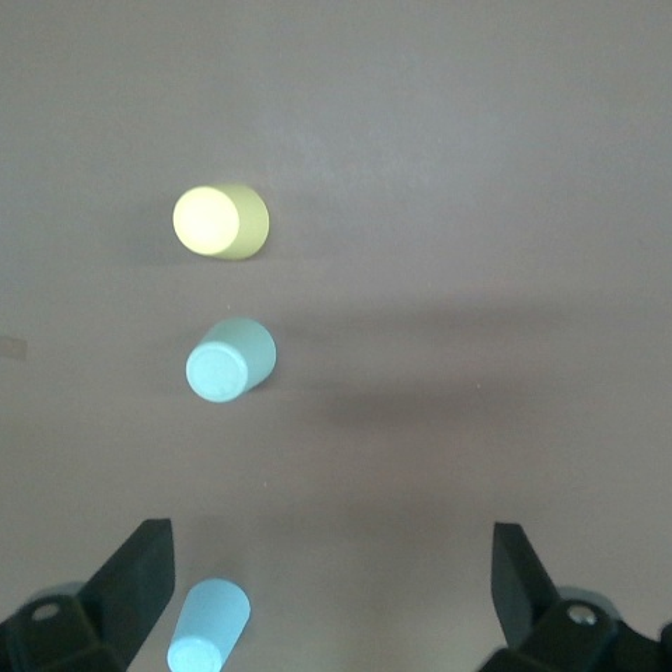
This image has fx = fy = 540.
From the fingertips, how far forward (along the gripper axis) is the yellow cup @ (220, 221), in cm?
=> About 31.2 centimeters along the axis.
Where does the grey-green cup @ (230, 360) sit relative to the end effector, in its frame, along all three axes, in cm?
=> 11.4 centimeters left, 0.3 centimeters up and 32.0 centimeters forward, relative to the hand.
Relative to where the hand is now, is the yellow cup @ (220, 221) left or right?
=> The answer is left.
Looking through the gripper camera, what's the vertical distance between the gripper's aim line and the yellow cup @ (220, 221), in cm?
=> Looks like 12.3 centimeters up.
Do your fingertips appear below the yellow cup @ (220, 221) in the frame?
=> Yes.
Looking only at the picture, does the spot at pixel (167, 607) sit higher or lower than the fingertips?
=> In the picture, the spot at pixel (167, 607) appears lower than the fingertips.
